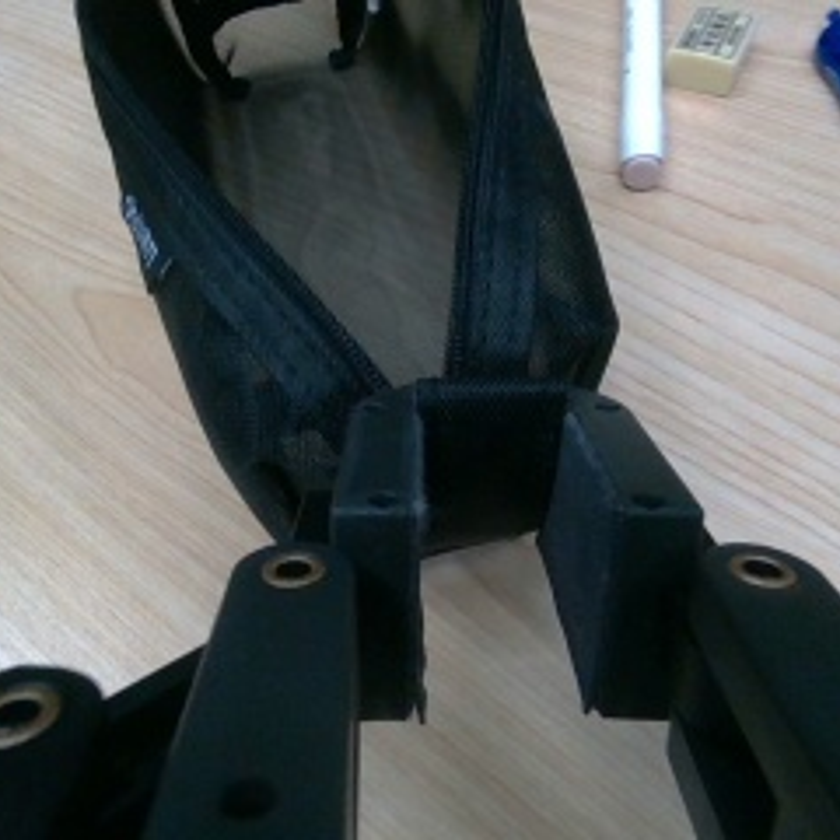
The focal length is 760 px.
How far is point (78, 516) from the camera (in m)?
0.176
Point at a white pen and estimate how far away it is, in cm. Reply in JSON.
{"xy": [642, 127], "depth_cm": 22.4}
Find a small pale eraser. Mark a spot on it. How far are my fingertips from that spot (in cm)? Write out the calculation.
Where the fingertips would meet: at (468, 463), depth ≈ 11.2 cm
Small pale eraser: at (705, 57), depth ≈ 24.0 cm
Forward = object depth − fingertip depth = 24.0 − 11.2 = 12.8 cm
Right of the fingertips ≈ 8.5 cm
Down from the fingertips ≈ -12.1 cm
Straight-line distance = √(forward² + right² + down²) = √(12.8² + 8.5² + (-12.1)²) = 19.6 cm
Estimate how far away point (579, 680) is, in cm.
8.5
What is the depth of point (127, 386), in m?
0.196
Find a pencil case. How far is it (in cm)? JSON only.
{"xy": [355, 218], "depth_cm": 22.1}
